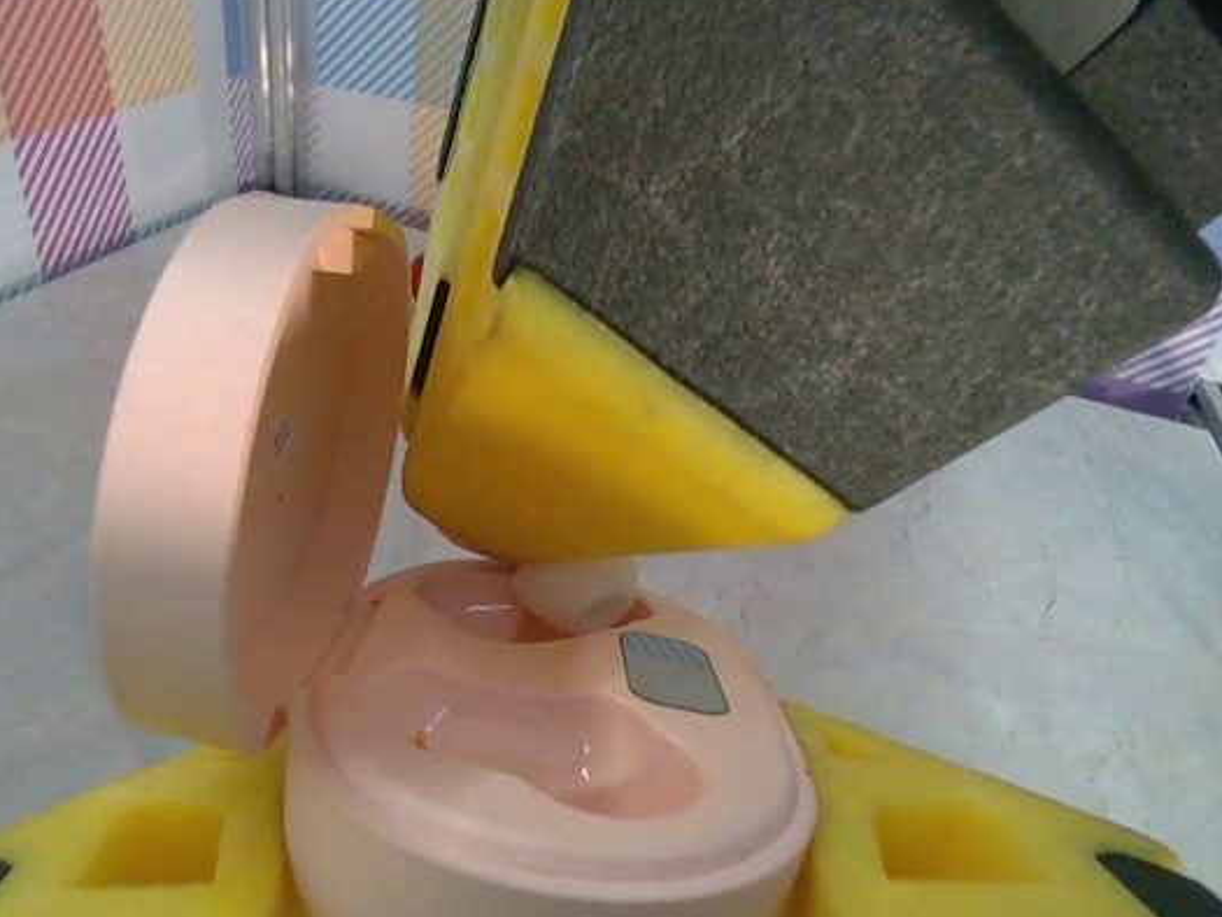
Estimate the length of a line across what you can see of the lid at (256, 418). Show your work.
True size ≈ 3.6 cm
Edges: (188, 735), (303, 200)
Size in pixels = √((303 - 188)² + (735 - 200)²) = 547 px
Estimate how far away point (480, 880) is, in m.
0.050
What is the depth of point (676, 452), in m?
0.068
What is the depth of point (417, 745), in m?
0.062
